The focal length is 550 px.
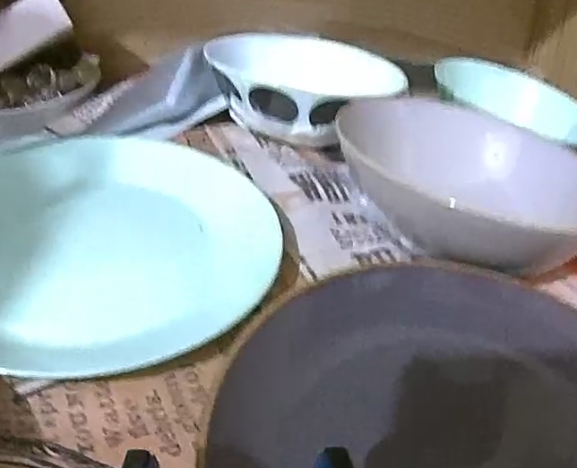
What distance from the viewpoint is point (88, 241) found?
0.258 metres

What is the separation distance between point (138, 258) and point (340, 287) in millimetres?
104

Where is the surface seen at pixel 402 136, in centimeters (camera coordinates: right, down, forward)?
(6.9, -6.0, 32.5)

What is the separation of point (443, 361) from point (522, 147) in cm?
19.1

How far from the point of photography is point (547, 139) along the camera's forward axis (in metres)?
0.321

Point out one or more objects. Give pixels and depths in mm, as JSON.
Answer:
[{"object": "pale mint plate", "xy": [88, 257], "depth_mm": 248}, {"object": "small mint-green bowl", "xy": [518, 105], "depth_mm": 447}, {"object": "wide grey-lilac bowl", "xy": [482, 194], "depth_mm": 330}]

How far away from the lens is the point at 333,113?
0.342 meters

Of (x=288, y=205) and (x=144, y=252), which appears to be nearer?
(x=144, y=252)

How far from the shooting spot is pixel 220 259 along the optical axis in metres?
0.252

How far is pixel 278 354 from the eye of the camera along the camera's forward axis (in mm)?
175

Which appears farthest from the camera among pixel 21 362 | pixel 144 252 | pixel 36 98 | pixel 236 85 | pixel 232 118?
pixel 232 118

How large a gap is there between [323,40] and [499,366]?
324 millimetres

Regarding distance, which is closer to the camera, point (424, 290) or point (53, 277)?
point (424, 290)

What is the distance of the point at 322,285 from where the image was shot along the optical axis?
0.196m

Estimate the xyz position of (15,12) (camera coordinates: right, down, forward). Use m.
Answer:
(-0.165, -0.147, 0.297)

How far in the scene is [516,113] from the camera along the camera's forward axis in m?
0.448

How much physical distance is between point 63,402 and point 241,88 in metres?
0.231

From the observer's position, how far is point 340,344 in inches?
7.47
